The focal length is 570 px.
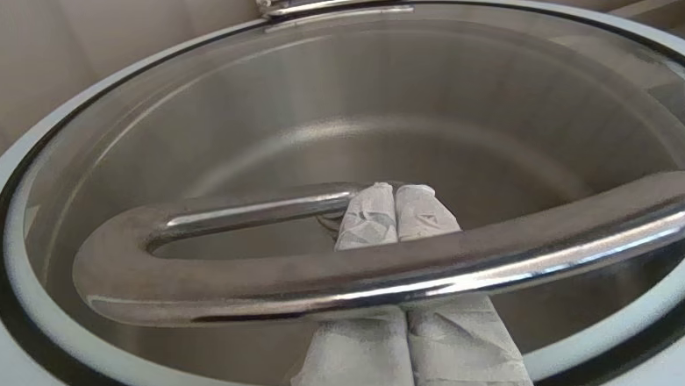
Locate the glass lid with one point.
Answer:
(275, 108)

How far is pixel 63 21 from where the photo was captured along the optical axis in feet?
1.351

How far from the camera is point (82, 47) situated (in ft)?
1.390

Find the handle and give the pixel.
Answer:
(389, 260)

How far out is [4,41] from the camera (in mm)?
403

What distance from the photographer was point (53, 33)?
413mm

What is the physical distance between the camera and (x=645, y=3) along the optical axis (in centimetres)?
50.2

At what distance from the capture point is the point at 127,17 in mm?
425

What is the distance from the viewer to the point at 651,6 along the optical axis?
494 millimetres
